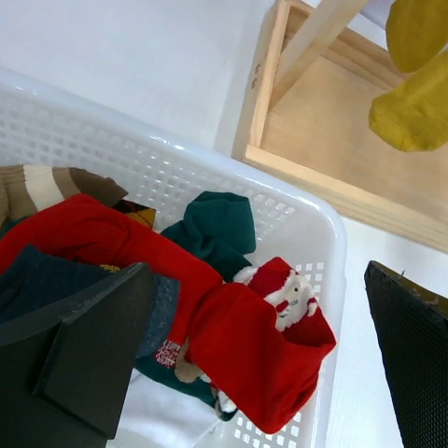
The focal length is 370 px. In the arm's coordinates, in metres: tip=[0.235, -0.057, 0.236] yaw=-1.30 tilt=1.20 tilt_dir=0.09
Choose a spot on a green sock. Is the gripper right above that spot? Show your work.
Green sock: pixel (219, 224)
Where the gripper would land: (175, 300)
Offset right in the picture ≈ 0.038 m
Offset up in the picture ≈ 0.068 m
Picture right, in the arm's axes = (cos(yaw), sin(yaw)) = (cos(-1.30), sin(-1.30)) = (0.267, -0.964)
Picture up, in the arm's axes = (-sin(yaw), cos(yaw)) = (0.964, 0.267)
Move = offset right × picture right + offset up × picture up = 0.038 × (0.267, -0.964) + 0.068 × (0.964, 0.267) = (0.076, -0.018) m
Goal = tip + move = (0.235, -0.057) + (0.076, -0.018) = (0.311, -0.075) m
Distance to move = √(0.076² + (-0.018)²) = 0.078 m
Lined up (within 0.02 m)? 0.078 ≥ 0.02, so no
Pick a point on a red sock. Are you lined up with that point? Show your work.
Red sock: pixel (247, 350)
Where the gripper would land: (175, 300)
Offset right in the picture ≈ 0.056 m
Offset up in the picture ≈ -0.036 m
Picture right, in the arm's axes = (cos(yaw), sin(yaw)) = (cos(-1.30), sin(-1.30)) = (0.267, -0.964)
Picture up, in the arm's axes = (-sin(yaw), cos(yaw)) = (0.964, 0.267)
Move = offset right × picture right + offset up × picture up = 0.056 × (0.267, -0.964) + (-0.036) × (0.964, 0.267) = (-0.020, -0.064) m
Goal = tip + move = (0.235, -0.057) + (-0.020, -0.064) = (0.215, -0.121) m
Distance to move = √((-0.020)² + (-0.064)²) = 0.067 m
Lined up (within 0.02 m)? 0.067 ≥ 0.02, so no
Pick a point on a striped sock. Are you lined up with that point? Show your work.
Striped sock: pixel (1, 192)
Where the gripper would land: (175, 300)
Offset right in the picture ≈ -0.131 m
Offset up in the picture ≈ 0.076 m
Picture right, in the arm's axes = (cos(yaw), sin(yaw)) = (cos(-1.30), sin(-1.30)) = (0.267, -0.964)
Picture up, in the arm's axes = (-sin(yaw), cos(yaw)) = (0.964, 0.267)
Move = offset right × picture right + offset up × picture up = -0.131 × (0.267, -0.964) + 0.076 × (0.964, 0.267) = (0.038, 0.147) m
Goal = tip + move = (0.235, -0.057) + (0.038, 0.147) = (0.273, 0.090) m
Distance to move = √(0.038² + 0.147²) = 0.152 m
Lined up (within 0.02 m)? 0.152 ≥ 0.02, so no
